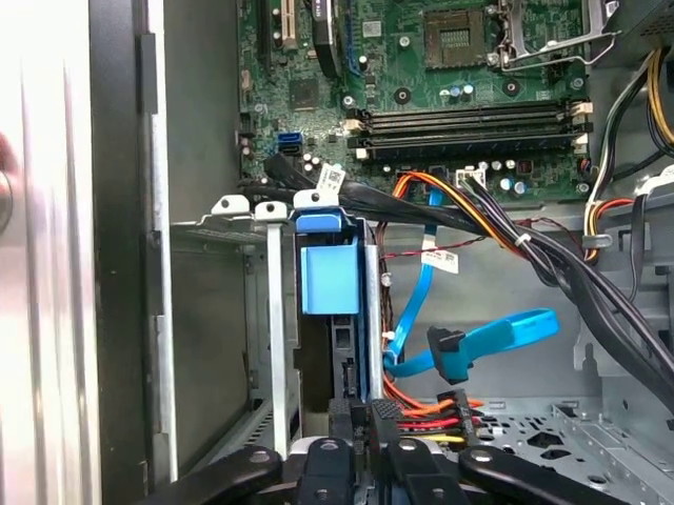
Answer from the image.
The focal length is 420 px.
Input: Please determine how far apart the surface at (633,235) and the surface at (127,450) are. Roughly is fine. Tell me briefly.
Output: The distance separating the surface at (633,235) and the surface at (127,450) is roughly 257 millimetres.
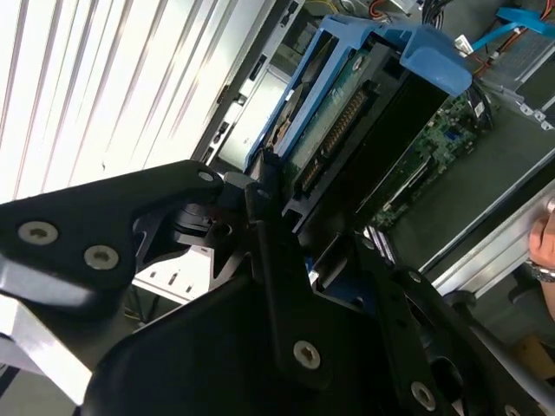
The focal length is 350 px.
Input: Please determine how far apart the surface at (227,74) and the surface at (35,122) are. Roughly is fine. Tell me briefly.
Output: The distance separating the surface at (227,74) and the surface at (35,122) is roughly 321 millimetres.
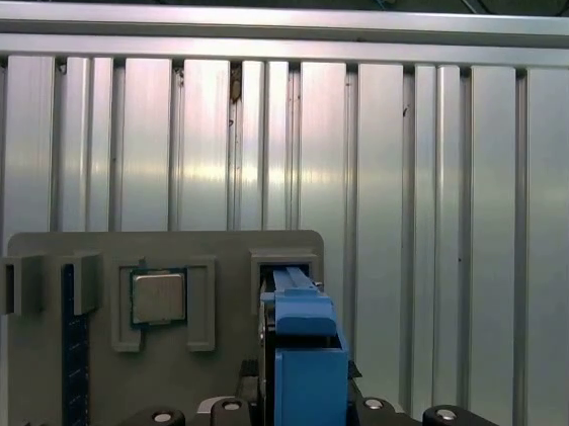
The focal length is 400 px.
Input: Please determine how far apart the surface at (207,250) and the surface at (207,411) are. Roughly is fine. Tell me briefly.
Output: The distance separating the surface at (207,250) and the surface at (207,411) is roughly 154 millimetres.
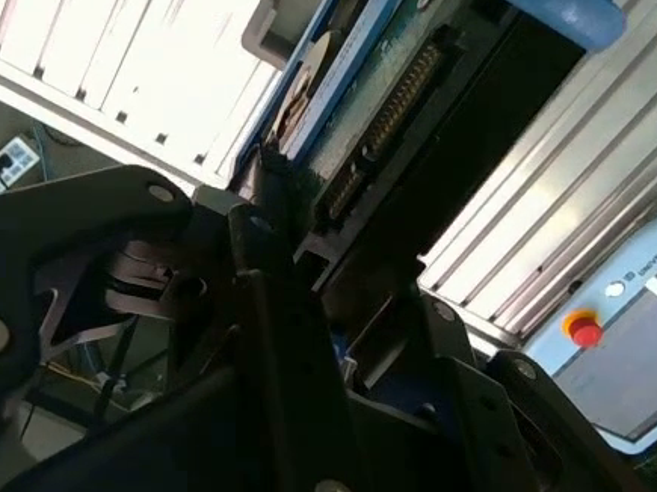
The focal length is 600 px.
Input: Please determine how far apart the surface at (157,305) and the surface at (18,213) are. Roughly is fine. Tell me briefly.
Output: The distance separating the surface at (157,305) and the surface at (18,213) is roughly 31 millimetres.
